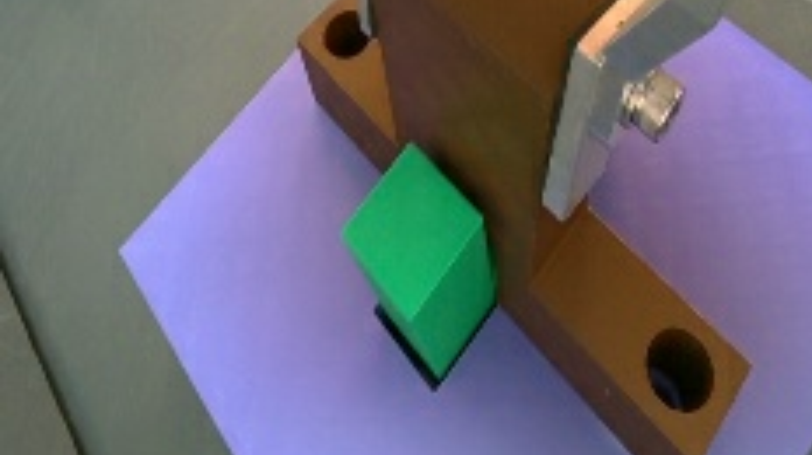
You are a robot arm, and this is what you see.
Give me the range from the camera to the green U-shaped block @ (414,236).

Approximately 16 cm.

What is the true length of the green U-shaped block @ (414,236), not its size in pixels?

Approximately 6 cm.

